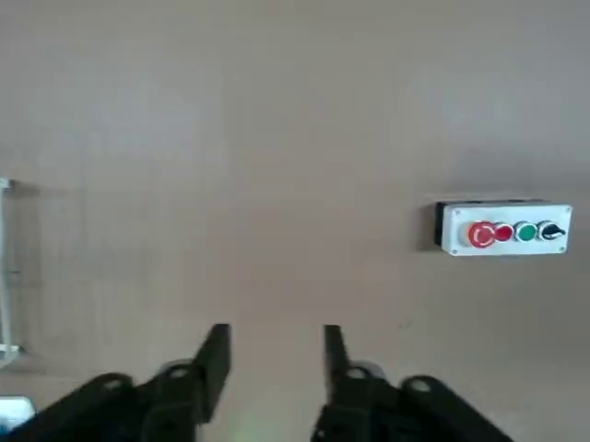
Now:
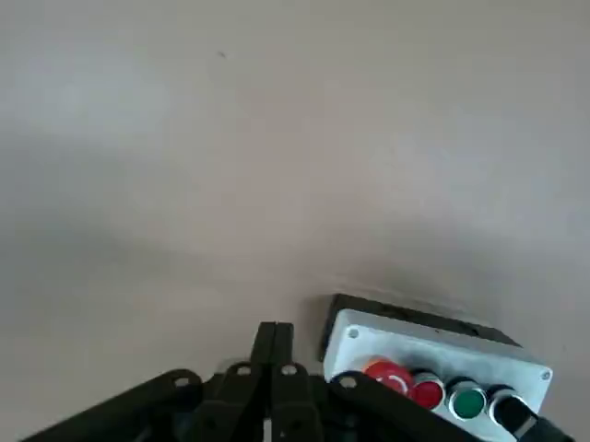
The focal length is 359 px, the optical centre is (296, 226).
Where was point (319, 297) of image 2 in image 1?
[427, 205]
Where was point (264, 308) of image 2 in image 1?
[399, 220]
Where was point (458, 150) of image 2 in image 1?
[490, 101]
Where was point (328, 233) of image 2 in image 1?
[426, 168]
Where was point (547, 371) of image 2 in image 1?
[567, 207]
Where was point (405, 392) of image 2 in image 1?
[493, 233]
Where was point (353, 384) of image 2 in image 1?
on the gripper
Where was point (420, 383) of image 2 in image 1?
[499, 228]
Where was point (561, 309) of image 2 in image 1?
[576, 177]
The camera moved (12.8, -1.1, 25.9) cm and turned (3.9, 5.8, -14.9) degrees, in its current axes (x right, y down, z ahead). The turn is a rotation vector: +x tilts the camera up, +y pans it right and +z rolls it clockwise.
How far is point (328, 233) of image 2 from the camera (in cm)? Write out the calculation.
In image 1: (426, 168)
Lens distortion: small
Without the rotation = (426, 168) rotated by (-3.9, -5.8, 14.9) degrees = (393, 223)
Parallax in x = 393 - 328 = 65 px
Pixels from centre = 393 - 296 = 97 px
Depth = (focal length × move right - pixels from centre × move ahead) / parallax = (359 × 12.8 - 97 × 25.9) / 65 = (4595.2 - 2512.3) / 65 = 2082.9 / 65 = 32.0 cm
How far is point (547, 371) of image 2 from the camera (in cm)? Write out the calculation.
In image 1: (567, 207)
Lens distortion: small
Without the rotation = (567, 207) rotated by (-3.9, -5.8, 14.9) degrees = (508, 293)
Parallax in y = 293 - 371 = -78 px
Pixels from centre = 293 - 226 = 67 px
Depth = (focal length × move down - pixels from centre × move ahead) / parallax = (359 × (-1.1) - 67 × 25.9) / (-78) = (-394.9 - 1735.3) / (-78) = -2130.2 / (-78) = 27.3 cm
